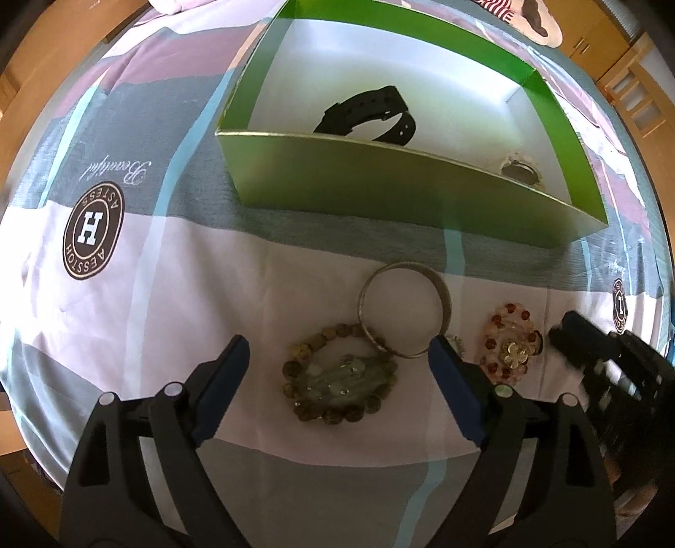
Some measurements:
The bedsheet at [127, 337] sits 12.6 centimetres from the camera.
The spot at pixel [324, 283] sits 15.3 centimetres from the camera.
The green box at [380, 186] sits 12.5 centimetres from the camera.
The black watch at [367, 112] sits 11.7 centimetres from the camera.
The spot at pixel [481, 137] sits 20.4 centimetres from the camera.
